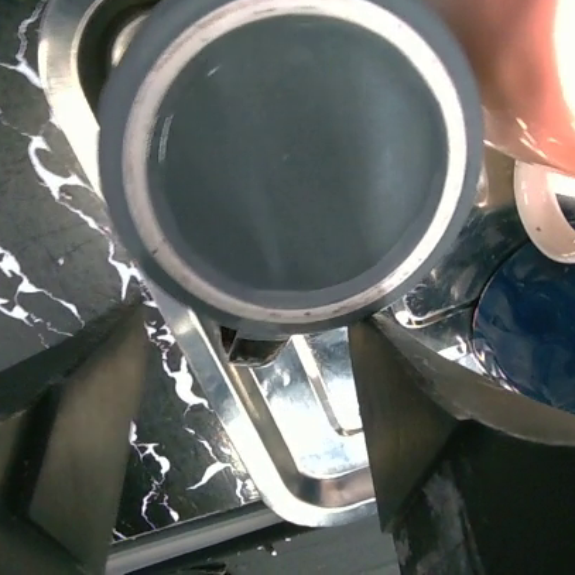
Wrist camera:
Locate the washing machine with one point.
not in the image
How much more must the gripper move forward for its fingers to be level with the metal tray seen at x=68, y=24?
3 in
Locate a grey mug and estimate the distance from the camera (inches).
x=290, y=137, 4 in
